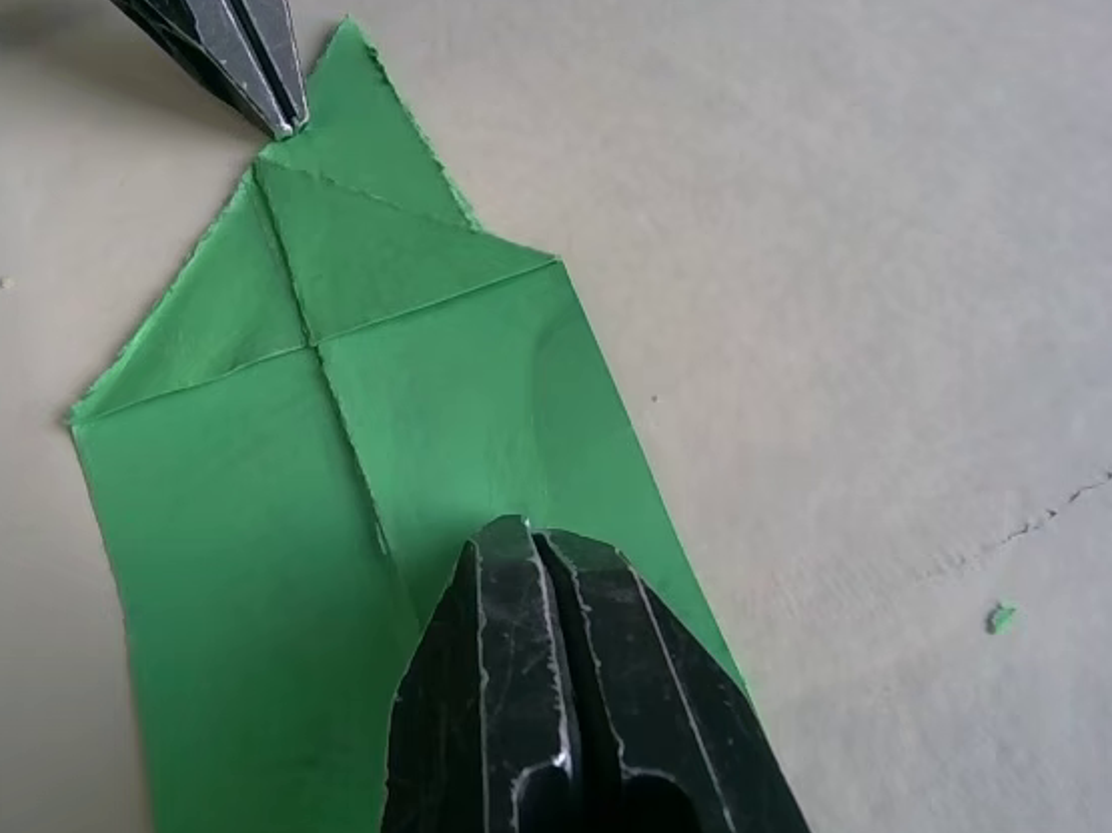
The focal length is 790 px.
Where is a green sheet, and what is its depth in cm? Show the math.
Location: (365, 377)
Edge pixels: (108, 552), (595, 346)
Apparent size = sqrt((595 - 108)^2 + (552 - 346)^2) = 529 px
True size ≈ 7.6 cm
Distance = focal length * true size / apparent size = 790 * 7.6 / 529 = 11.3 cm
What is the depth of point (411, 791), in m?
0.06
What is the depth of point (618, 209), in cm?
12.8
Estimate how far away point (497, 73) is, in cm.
14.2
